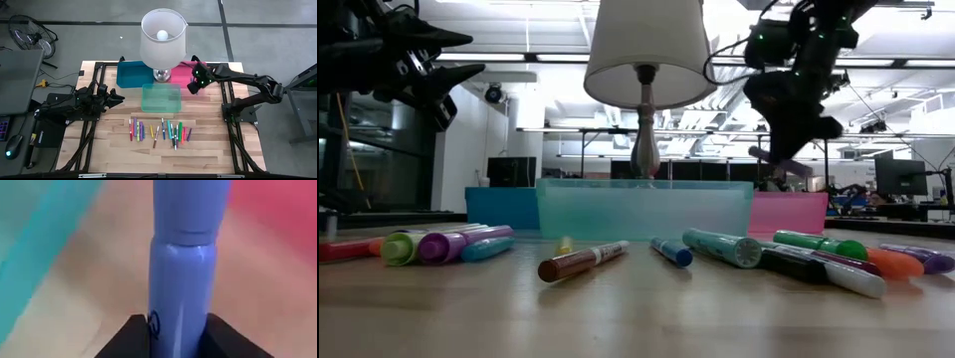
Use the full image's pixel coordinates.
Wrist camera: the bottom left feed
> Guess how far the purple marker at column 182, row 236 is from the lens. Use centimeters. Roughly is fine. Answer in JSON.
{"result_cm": 8}
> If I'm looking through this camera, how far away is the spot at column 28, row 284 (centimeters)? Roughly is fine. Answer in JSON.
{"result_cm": 23}
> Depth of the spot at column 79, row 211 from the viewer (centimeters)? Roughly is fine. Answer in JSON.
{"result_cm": 22}
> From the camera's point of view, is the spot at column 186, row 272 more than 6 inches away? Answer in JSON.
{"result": false}
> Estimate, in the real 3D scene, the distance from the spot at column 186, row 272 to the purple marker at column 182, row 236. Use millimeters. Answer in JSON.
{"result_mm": 9}
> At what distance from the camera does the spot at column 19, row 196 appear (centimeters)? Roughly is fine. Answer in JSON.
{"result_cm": 23}
